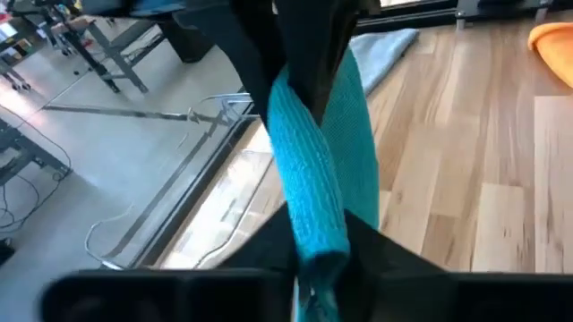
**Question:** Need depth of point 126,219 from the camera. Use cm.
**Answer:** About 203.6 cm.

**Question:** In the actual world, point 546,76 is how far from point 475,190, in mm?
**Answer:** Looks like 203 mm.

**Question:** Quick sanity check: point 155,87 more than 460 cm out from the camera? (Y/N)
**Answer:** N

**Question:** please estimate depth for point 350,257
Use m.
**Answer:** It's about 0.069 m away.

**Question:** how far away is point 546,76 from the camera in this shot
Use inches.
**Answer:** It's roughly 14.4 in from the lens.

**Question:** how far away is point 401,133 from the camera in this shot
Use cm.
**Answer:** Point 401,133 sits about 38.9 cm away.

